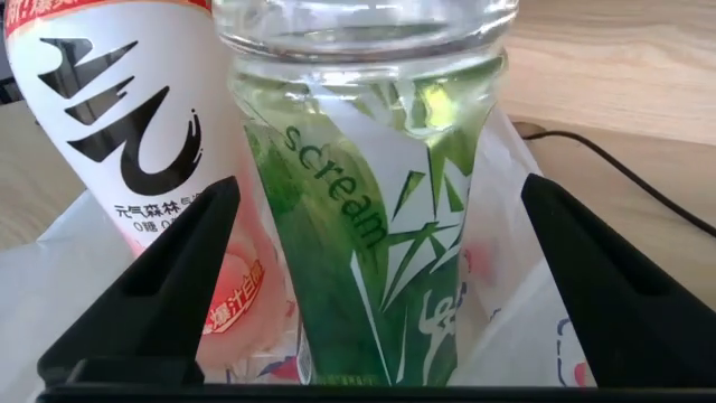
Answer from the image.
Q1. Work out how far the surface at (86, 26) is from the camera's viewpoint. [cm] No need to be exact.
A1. 10 centimetres

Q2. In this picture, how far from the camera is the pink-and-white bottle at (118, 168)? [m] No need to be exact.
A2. 0.12 metres

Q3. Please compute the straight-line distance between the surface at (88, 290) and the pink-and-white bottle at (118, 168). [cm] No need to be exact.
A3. 8 centimetres

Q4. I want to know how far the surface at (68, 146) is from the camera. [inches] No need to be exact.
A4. 5 inches

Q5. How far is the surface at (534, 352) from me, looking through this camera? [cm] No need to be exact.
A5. 16 centimetres

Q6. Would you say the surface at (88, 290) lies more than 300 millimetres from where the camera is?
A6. nope

